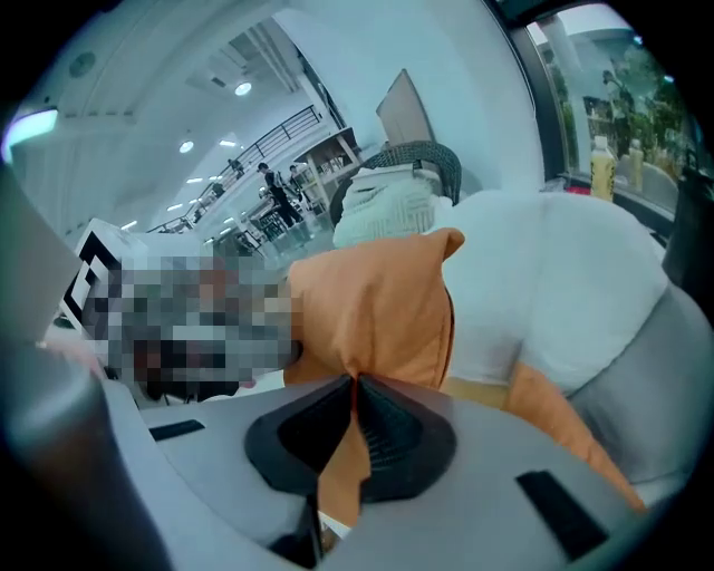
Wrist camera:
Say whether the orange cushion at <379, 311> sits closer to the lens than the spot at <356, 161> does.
Yes.
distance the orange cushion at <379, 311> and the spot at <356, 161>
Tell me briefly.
I get 167.9 cm.
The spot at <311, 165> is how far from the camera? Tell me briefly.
The depth is 133.9 cm.
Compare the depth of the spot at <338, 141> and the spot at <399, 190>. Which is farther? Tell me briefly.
The spot at <338, 141> is more distant.
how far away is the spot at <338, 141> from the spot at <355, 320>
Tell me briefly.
It's about 173.8 cm.
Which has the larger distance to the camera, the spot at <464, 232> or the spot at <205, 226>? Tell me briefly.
The spot at <205, 226>, by depth.
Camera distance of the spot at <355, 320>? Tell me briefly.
About 10.8 cm from the camera.
